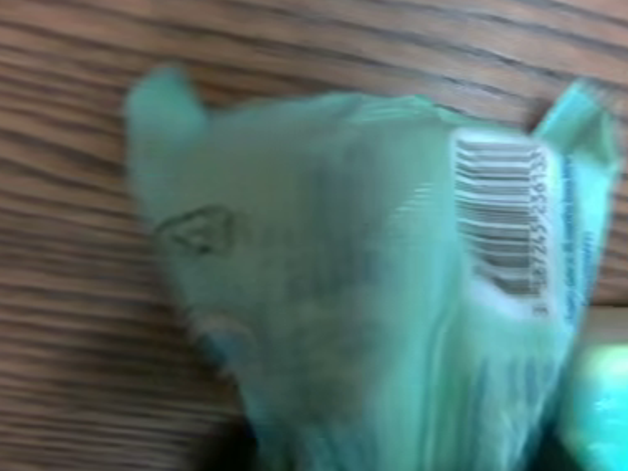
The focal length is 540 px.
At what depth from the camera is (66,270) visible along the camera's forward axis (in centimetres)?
10.9

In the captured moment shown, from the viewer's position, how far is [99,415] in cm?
11.3

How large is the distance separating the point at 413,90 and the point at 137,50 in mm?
52

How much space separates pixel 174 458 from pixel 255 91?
0.077 m

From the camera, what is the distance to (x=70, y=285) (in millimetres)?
110

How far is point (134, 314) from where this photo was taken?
110 millimetres

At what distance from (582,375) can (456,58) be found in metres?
0.067

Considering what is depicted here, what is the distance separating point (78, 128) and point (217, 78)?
0.028m

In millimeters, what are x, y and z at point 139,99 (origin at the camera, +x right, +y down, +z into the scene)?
(-32, -25, 104)

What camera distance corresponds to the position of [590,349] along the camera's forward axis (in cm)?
10.1

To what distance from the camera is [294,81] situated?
0.340 ft

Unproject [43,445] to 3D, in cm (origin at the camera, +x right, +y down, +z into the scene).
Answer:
(-5.6, 4.3, 11.4)

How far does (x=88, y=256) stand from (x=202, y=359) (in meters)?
0.030

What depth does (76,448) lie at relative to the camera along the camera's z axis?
0.114 meters

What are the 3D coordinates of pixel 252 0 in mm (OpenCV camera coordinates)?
(-11, -43, 102)

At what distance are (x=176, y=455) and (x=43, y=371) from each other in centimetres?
3.2

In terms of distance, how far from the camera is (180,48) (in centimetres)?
10.4

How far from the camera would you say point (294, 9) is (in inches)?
4.02
